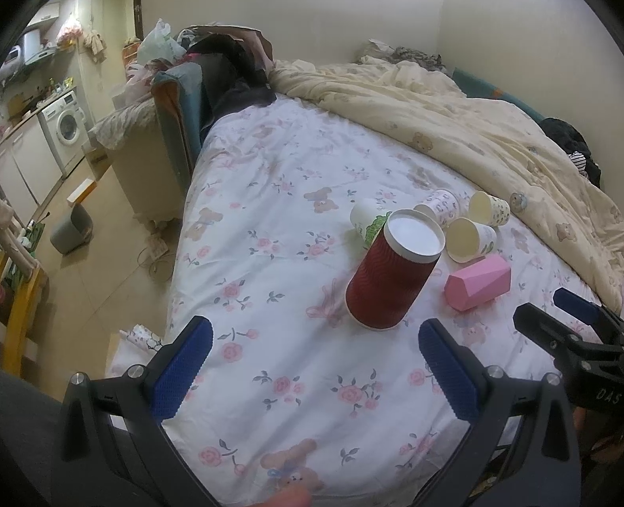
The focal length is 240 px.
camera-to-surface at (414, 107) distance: 57 centimetres
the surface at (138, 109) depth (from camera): 51 centimetres
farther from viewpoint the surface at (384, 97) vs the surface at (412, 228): the surface at (384, 97)
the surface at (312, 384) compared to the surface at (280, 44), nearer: the surface at (312, 384)
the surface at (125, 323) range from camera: 71 centimetres
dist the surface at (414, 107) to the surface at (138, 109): 84 centimetres
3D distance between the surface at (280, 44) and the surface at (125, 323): 168 centimetres
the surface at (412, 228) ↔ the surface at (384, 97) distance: 62 centimetres
